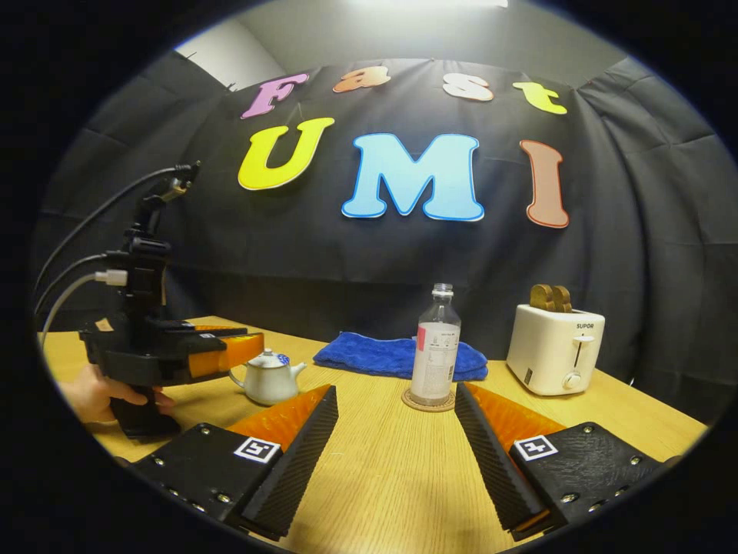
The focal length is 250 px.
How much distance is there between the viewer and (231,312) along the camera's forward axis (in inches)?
25.99

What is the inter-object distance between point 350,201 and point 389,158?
17.1 centimetres

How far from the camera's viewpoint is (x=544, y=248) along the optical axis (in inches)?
19.21

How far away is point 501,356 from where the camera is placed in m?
0.50

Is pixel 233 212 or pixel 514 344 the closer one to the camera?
pixel 514 344

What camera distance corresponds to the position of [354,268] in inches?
22.55

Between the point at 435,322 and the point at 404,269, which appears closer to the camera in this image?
the point at 435,322

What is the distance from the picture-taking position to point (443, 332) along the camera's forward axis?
0.28 m

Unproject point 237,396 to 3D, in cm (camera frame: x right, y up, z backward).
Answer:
(-19.6, -19.2, -27.6)

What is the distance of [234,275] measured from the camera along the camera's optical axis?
2.128 ft

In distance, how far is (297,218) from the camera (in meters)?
0.61

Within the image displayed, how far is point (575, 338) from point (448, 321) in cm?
20.5

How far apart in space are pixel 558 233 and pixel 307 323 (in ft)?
2.33

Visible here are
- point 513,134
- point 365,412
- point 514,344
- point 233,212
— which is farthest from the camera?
point 233,212

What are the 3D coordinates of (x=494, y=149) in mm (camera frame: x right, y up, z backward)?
(332, 403, -518)

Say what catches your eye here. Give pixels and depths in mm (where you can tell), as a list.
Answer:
- wooden table [393, 469]
- water bottle [436, 350]
- blue towel [379, 355]: 458 mm
- toaster [554, 346]: 271 mm
- teapot [270, 378]: 258 mm

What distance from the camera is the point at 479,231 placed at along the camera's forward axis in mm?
518

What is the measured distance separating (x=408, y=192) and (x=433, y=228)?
12.1 cm
